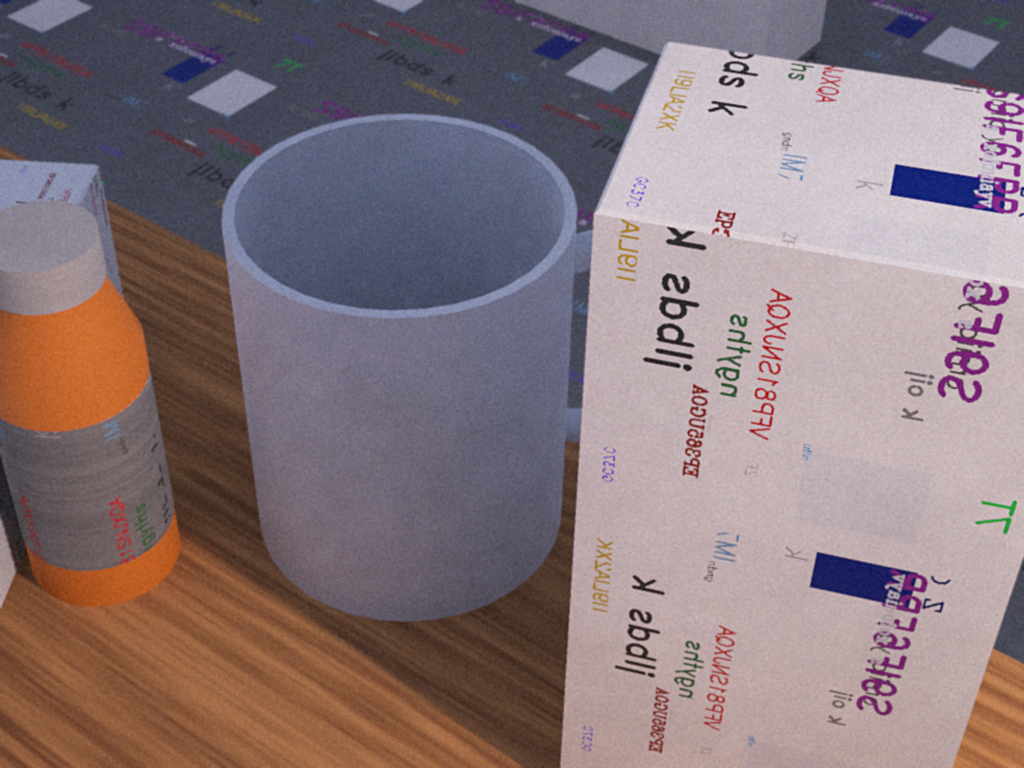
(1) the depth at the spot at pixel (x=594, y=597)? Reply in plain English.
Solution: Looks like 35.0cm.
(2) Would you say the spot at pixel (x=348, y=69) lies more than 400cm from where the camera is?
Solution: No.
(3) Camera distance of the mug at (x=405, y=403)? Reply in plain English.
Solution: Roughly 38.9cm.
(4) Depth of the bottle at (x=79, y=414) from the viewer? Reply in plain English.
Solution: Maybe 39.8cm.
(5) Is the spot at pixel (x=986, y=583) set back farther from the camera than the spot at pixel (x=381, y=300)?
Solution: No.
